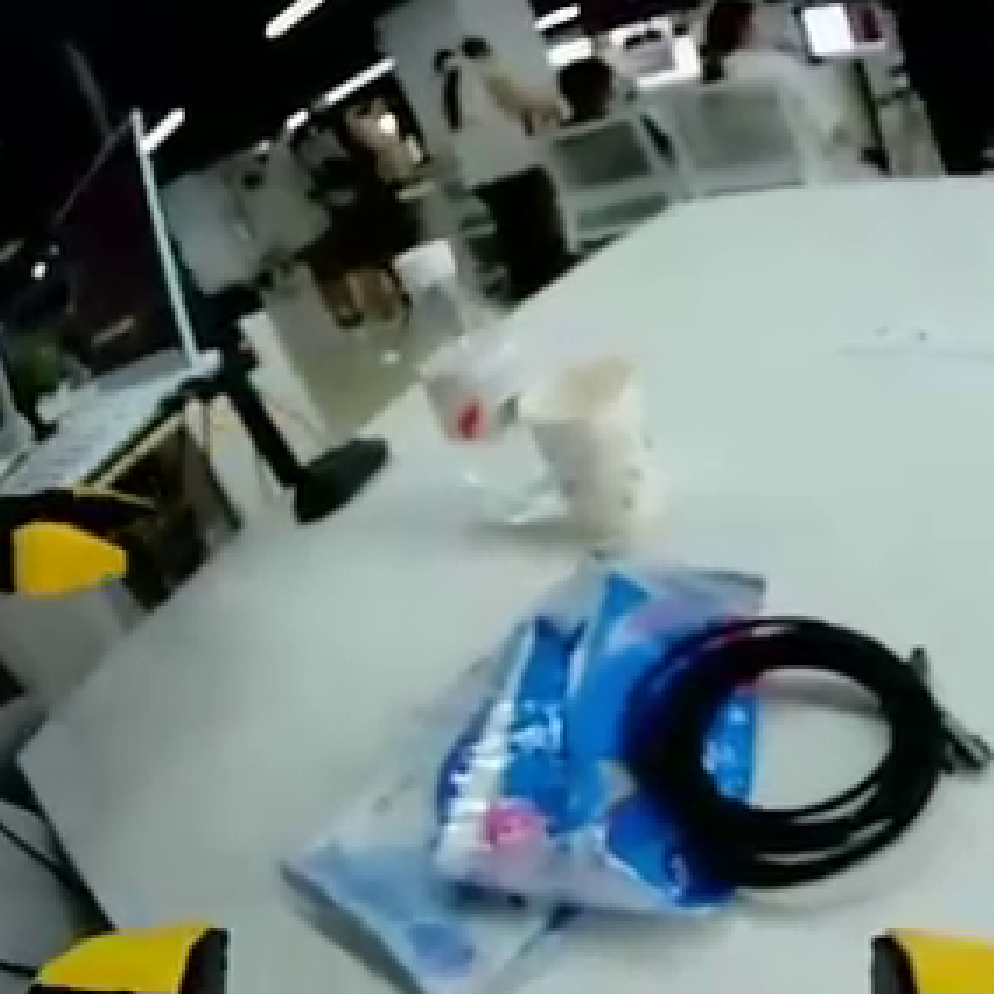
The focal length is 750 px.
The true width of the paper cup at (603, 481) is 52 mm.
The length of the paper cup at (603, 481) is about 98 mm.
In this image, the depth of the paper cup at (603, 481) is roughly 391 mm.
